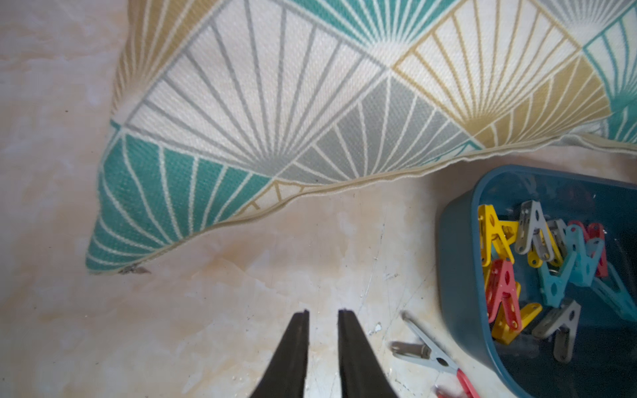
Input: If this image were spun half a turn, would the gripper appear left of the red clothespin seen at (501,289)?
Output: no
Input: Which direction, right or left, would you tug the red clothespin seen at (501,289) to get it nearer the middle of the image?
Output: left
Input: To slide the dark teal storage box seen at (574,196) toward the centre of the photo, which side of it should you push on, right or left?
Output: right
